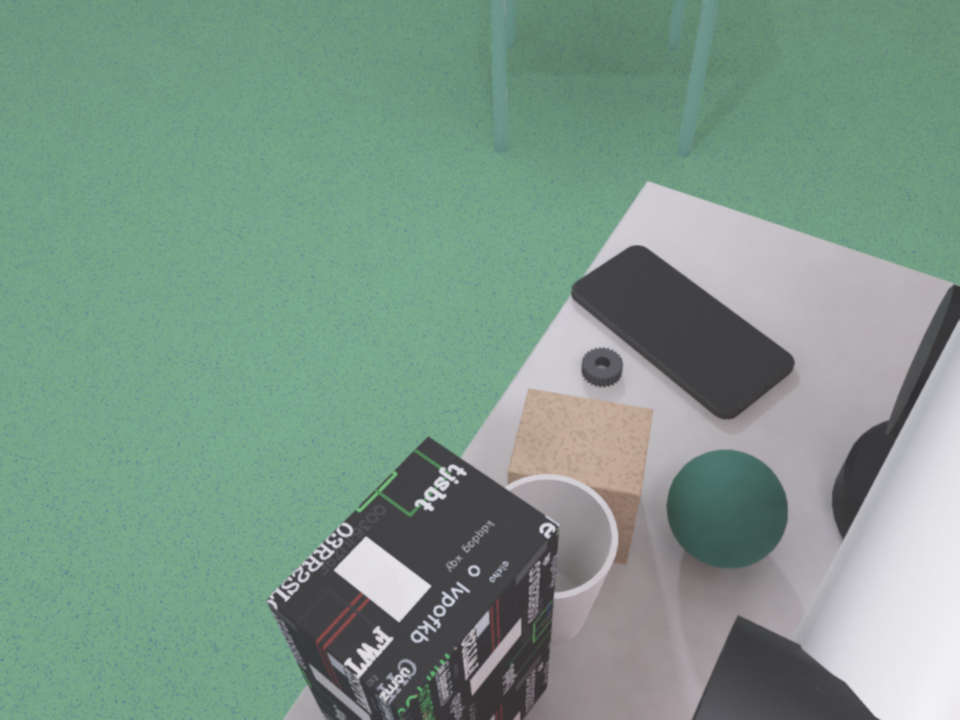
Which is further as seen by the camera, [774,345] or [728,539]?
[774,345]

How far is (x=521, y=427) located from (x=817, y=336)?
0.844ft

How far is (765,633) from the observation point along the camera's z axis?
0.268 m

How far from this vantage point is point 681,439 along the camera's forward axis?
23.65 inches

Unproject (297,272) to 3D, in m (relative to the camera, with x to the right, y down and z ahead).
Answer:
(-0.343, -0.164, 1.763)

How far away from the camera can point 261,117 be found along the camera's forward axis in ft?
6.755

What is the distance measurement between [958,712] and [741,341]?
41.5 centimetres

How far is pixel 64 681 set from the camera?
1.291 meters

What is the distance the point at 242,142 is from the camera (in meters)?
2.007

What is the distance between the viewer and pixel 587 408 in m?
0.519

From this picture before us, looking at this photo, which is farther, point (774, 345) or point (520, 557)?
point (774, 345)

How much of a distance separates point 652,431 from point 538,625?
0.720 ft

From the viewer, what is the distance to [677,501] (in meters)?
0.519

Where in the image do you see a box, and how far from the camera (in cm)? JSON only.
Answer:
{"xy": [426, 600], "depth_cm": 34.3}

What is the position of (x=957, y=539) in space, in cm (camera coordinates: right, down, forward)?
(13.2, 5.0, 26.0)

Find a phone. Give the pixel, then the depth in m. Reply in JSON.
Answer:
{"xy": [683, 331], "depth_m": 0.646}

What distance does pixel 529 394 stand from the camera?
526 mm

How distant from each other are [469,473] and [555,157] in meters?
1.646

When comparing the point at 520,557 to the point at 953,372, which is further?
the point at 520,557
